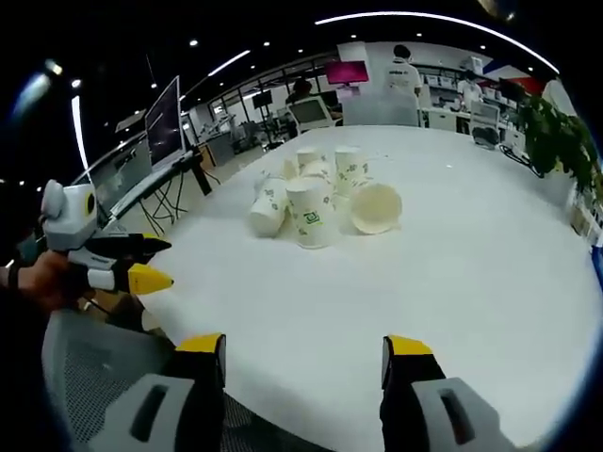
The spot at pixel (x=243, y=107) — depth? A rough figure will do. 183 in.
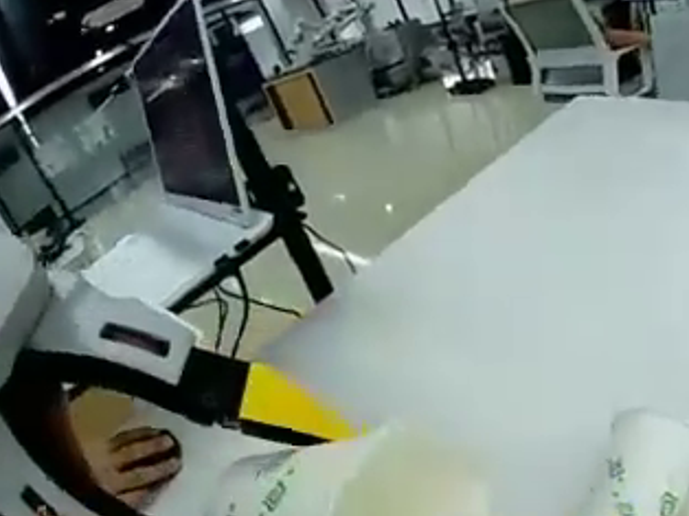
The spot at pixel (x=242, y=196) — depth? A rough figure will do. 17 in.
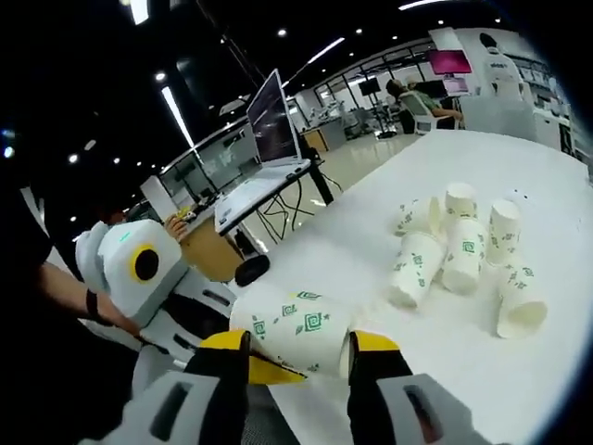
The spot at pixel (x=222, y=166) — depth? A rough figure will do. 201 in.
